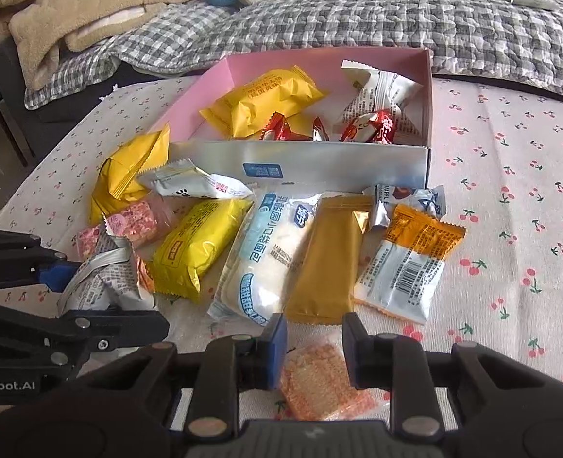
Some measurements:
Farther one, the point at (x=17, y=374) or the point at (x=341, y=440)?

point at (x=17, y=374)

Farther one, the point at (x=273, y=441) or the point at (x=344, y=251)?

point at (x=344, y=251)

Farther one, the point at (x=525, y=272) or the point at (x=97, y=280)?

point at (x=525, y=272)

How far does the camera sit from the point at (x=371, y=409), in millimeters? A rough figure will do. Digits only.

161

